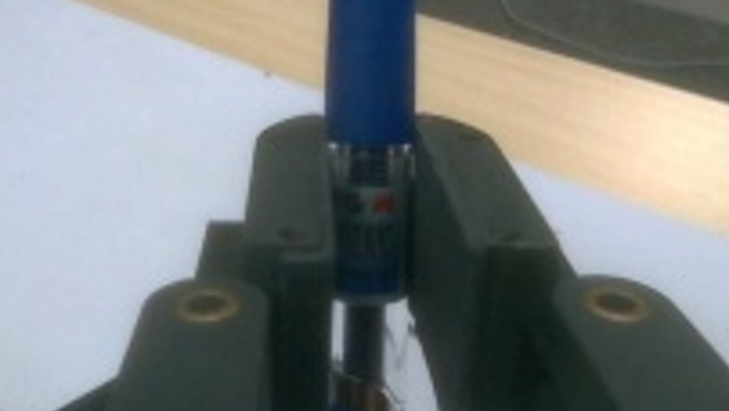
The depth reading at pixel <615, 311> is 7.3 cm.
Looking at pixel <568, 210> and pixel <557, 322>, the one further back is pixel <568, 210>.
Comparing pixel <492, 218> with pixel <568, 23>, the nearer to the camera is pixel <492, 218>.
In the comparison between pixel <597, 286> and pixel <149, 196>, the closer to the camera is pixel <597, 286>.
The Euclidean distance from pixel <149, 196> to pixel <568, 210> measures 15.6 cm.
